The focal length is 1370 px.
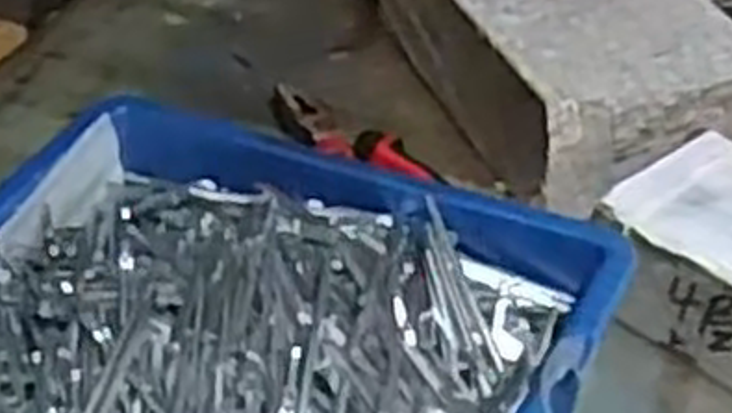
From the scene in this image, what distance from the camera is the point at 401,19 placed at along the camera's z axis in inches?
34.43

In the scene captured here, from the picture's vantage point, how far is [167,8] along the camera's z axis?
907mm

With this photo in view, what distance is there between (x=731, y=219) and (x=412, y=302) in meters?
0.17

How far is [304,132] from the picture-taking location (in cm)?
78.5

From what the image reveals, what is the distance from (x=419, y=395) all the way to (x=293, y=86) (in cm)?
33.9

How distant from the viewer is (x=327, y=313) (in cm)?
56.9

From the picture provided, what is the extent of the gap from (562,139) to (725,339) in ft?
0.44

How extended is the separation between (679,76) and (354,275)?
9.10 inches

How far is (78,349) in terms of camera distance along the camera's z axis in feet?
1.80

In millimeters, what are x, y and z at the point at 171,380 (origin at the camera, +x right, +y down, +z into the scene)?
(-77, 69, 539)

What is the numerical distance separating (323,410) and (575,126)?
24.5 centimetres

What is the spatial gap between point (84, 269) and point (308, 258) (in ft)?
0.32

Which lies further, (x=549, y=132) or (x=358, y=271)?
(x=549, y=132)

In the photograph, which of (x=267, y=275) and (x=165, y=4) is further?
(x=165, y=4)

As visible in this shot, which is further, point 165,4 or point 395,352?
point 165,4

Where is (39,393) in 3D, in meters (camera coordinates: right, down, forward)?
(-0.127, 0.073, 0.528)

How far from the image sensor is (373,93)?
0.84 m

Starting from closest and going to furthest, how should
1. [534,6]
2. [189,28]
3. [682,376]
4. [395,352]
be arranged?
[395,352] < [682,376] < [534,6] < [189,28]

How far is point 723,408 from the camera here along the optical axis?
64.3 cm

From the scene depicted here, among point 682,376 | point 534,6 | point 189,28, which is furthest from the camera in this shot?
point 189,28

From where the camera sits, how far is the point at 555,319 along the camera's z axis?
0.62 meters

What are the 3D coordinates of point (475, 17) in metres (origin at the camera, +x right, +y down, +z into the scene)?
(0.061, -0.106, 0.770)

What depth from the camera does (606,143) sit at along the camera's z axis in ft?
2.35
